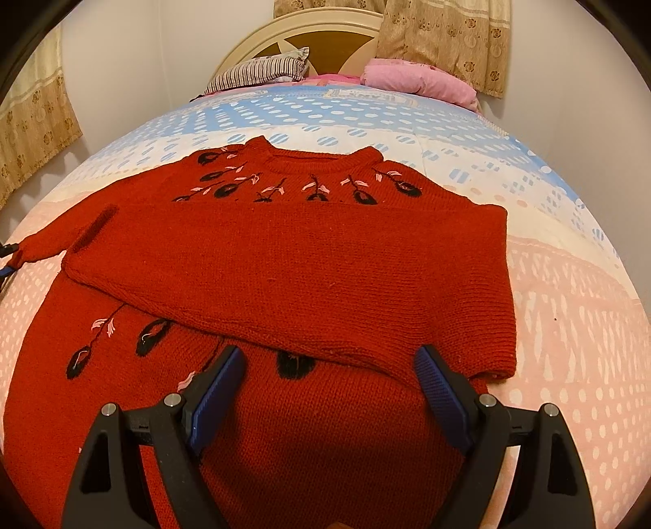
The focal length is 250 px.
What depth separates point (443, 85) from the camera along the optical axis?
76.8 cm

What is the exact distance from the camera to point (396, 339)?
0.113 m

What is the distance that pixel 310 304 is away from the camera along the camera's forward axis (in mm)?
125

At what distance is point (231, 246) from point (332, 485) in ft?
0.486

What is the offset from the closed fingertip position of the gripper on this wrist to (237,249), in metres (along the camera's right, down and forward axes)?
(-0.060, -0.057, 0.027)

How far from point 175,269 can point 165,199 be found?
125 mm

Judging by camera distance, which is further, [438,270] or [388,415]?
[438,270]

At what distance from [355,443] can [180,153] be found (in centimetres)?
43.3

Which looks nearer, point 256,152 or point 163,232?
point 163,232

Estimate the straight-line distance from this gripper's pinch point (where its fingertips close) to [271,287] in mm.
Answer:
46

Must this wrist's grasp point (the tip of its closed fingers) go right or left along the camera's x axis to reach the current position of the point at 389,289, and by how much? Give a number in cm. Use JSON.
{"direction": "right", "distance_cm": 3.2}

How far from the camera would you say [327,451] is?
0.268 ft

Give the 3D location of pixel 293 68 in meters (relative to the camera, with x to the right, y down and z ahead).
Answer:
(-0.192, -1.218, 1.046)

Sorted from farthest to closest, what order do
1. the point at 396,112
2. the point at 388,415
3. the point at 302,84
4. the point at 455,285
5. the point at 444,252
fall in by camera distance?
the point at 302,84 > the point at 396,112 > the point at 444,252 > the point at 455,285 > the point at 388,415

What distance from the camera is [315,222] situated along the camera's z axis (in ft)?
0.575

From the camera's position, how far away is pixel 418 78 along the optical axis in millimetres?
774

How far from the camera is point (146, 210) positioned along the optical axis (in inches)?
7.75

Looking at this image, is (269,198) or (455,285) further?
(269,198)

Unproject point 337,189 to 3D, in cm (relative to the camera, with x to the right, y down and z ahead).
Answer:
(1.0, -8.3, 21.6)

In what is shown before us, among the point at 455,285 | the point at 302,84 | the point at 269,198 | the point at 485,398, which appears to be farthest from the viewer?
the point at 302,84

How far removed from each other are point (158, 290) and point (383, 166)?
0.237 meters

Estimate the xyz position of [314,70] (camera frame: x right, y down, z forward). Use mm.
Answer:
(-84, -1354, 1185)

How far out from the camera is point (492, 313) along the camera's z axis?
0.112 m

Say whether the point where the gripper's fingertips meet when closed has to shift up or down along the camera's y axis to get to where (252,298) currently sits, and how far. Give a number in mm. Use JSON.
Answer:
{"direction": "up", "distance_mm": 27}

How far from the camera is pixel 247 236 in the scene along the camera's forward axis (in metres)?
0.165

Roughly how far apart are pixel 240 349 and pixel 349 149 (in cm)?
27.9
